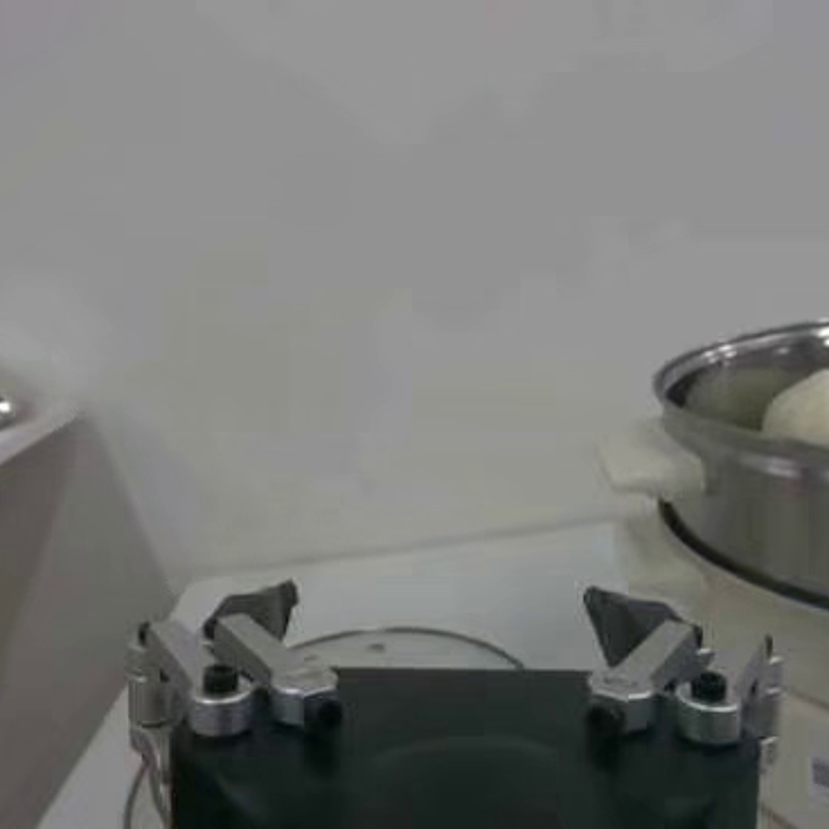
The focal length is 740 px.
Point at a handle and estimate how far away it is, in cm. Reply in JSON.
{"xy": [649, 467], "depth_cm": 36.4}
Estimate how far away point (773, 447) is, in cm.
30.6
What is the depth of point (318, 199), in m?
0.689
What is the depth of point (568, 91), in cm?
65.9
